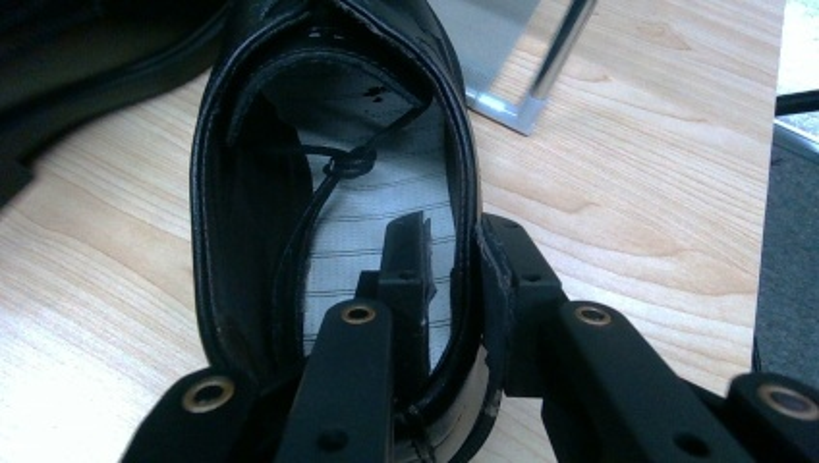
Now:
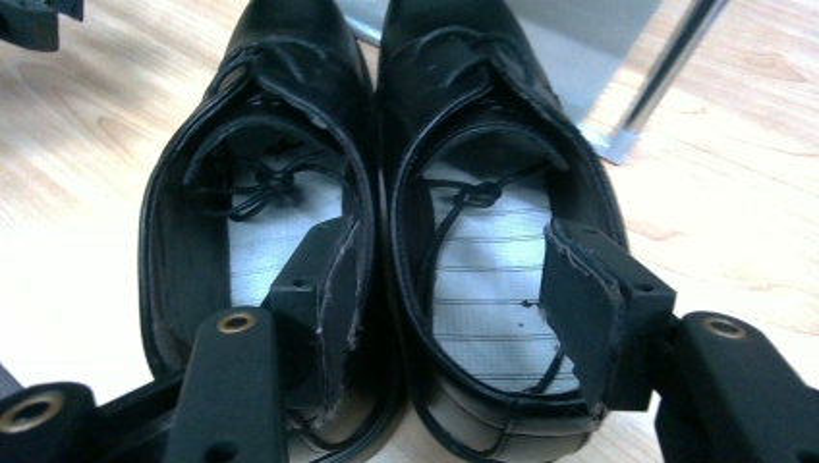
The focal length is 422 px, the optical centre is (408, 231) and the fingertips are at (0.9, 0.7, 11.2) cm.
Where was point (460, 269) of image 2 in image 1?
[340, 254]
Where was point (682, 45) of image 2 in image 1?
[576, 11]
